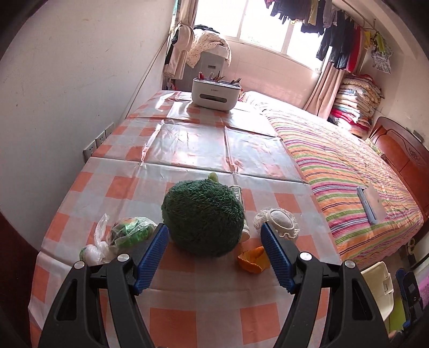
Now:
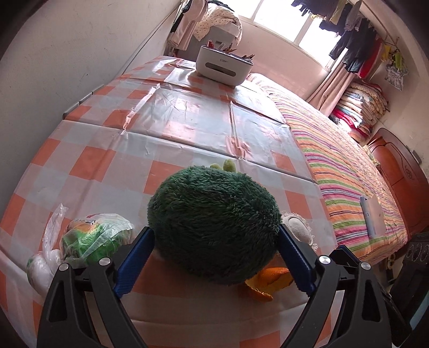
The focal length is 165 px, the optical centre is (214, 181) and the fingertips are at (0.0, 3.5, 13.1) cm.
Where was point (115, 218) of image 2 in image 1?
[145, 218]
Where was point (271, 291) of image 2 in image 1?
[259, 264]
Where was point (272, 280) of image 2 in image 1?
[258, 255]
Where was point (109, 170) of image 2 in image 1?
[136, 191]
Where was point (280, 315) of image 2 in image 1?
[274, 289]
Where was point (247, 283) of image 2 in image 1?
[240, 257]
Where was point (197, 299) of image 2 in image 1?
[203, 272]
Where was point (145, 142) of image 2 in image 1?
[160, 169]
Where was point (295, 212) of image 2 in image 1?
[283, 208]
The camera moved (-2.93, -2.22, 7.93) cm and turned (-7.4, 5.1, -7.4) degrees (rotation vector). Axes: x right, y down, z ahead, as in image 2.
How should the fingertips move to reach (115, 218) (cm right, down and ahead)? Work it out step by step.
In image 1: (145, 218)
Lens distortion: large, but it has little effect on this depth
With the camera's turn undone = (145, 218) rotated by (7.4, -5.1, 7.4) degrees = (125, 187)
Parallax in y = 187 - 218 = -31 px
Pixels from centre = 187 - 181 = 6 px
Depth = (focal length × move down - pixels from centre × move ahead) / parallax = (165 × (-2.22) - 6 × 7.93) / (-31) = (-366.3 - 47.58) / (-31) = -413.88 / (-31) = 13.4 cm
Right of the camera ≈ -9.5 cm
Down from the camera ≈ 3.4 cm
From the fingertips = (right, down, depth) - fingertips = (-9.5, 3.4, 13.4) - (0.0, 3.5, 13.1) = (-9.5, -0.1, 0.3) cm
Between the fingers? no
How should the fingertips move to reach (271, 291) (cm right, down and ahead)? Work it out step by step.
In image 1: (259, 264)
Lens distortion: too large to triangulate
Depth ≈ 13.6 cm
Right of the camera ≈ 5.9 cm
Down from the camera ≈ 11.4 cm
From the fingertips = (right, down, depth) - fingertips = (5.9, 11.4, 13.6) - (0.0, 3.5, 13.1) = (5.9, 7.9, 0.5) cm
Between the fingers? no
